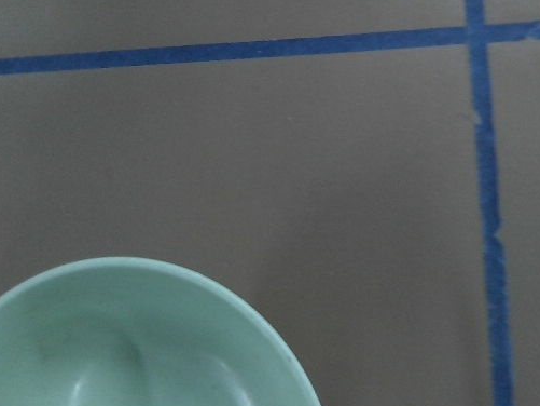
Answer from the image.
1. What's the distance to the surface at <285, 55> from the camera position, in meters?
0.27
2. How much distance separates the camera from the surface at <454, 359>, in meters?
0.23
3. How far off is the surface at <146, 53> from whoever took this picture, in meters?
0.28
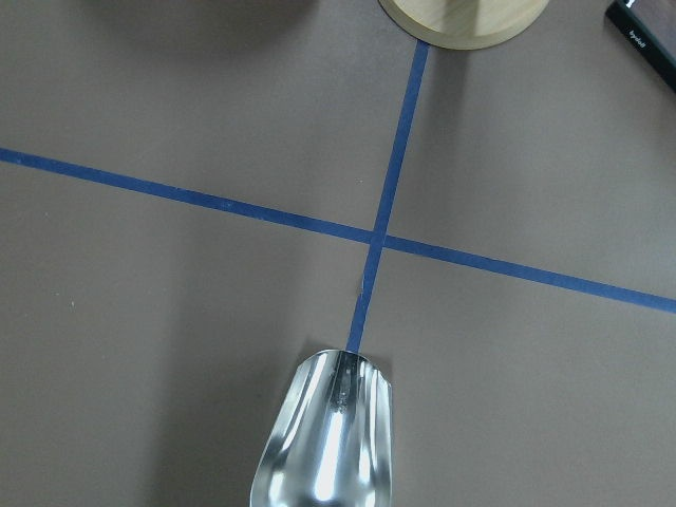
4. What's the distance to the surface at <285, 459> from the camera position, in meters?
0.35
5. How much distance separates the camera from the surface at <564, 375>, in meters?
0.38
6. How far off is the surface at <429, 209> from whoever took this picture, in meters?
0.38
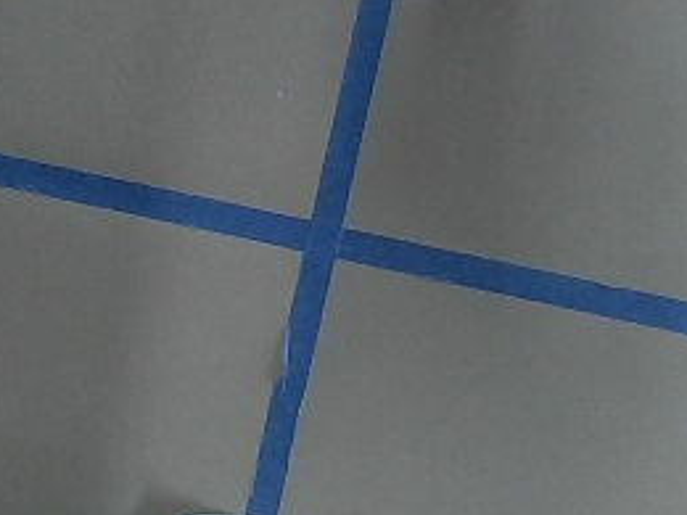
7. What's the distance to the surface at <379, 207> from the camera position, in meters?
0.38
8. How much distance separates the camera from the surface at <204, 458>, in meters?
0.38
9. How far off is the surface at <315, 159> from whoever took this picture, in meters?
0.38
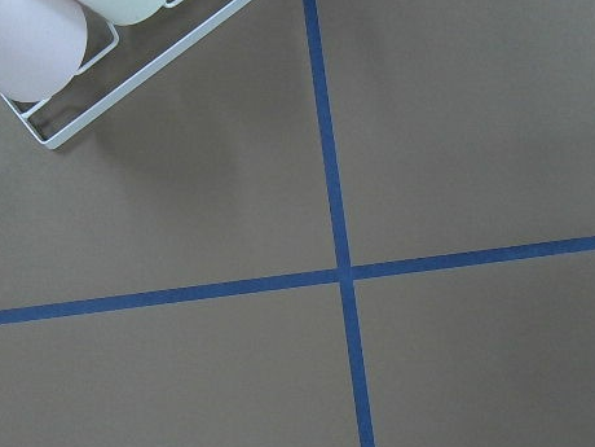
10. What's the distance to the surface at <283, 373> from the camera position, in meters?
0.42
11. How much distance separates the camera from the surface at <446, 22>, in meters?
0.46
12. How far off is the surface at <139, 0> from whoever took this picture, in meters?
0.37
